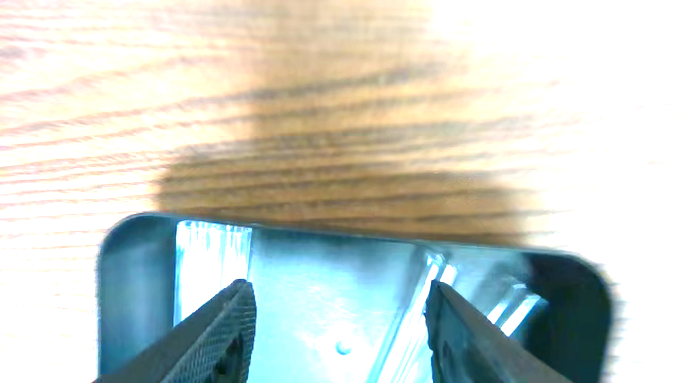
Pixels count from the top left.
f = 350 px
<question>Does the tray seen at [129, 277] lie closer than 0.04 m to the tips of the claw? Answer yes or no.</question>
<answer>no</answer>
